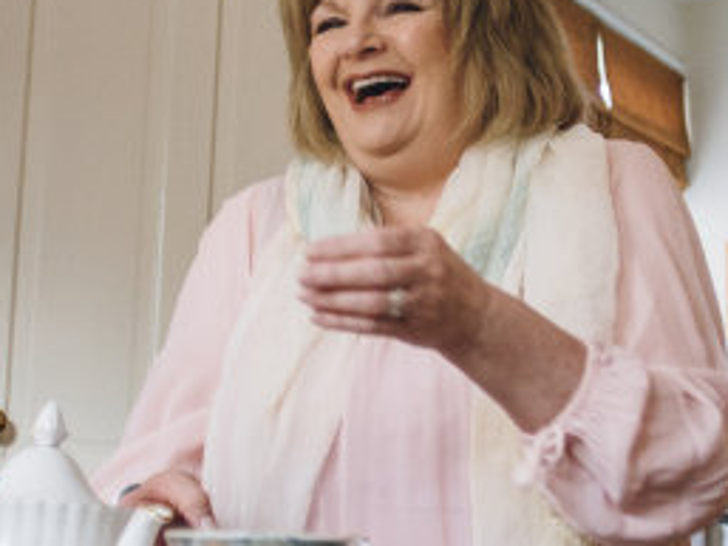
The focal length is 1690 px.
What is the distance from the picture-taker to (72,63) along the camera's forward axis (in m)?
3.93

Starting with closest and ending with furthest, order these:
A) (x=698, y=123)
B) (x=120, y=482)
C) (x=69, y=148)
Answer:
(x=120, y=482), (x=69, y=148), (x=698, y=123)

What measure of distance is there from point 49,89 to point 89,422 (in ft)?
2.55

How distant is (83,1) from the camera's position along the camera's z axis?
3955mm

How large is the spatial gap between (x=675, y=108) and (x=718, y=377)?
6.72 meters

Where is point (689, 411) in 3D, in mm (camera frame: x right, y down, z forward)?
(287, 122, 1484)

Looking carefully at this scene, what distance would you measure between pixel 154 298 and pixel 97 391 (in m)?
0.25

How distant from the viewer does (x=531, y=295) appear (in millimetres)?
1637

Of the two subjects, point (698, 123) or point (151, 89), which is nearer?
point (151, 89)

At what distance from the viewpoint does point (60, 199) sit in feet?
12.7

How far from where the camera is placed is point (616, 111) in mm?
7380

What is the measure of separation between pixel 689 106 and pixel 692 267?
673cm

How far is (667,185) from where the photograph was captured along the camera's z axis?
176 cm

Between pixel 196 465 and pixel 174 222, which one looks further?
pixel 174 222

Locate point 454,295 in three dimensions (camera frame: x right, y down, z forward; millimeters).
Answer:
(72, 18, 1343)

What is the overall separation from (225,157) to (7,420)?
786 mm

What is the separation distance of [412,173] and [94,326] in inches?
82.3

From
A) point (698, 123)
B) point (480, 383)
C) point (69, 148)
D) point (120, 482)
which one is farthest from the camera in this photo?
point (698, 123)

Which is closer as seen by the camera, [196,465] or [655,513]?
[655,513]

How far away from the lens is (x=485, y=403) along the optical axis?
1601mm

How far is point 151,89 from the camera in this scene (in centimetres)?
397

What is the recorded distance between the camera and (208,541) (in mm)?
888

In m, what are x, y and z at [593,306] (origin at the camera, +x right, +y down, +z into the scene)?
(0.22, 0.03, 1.61)
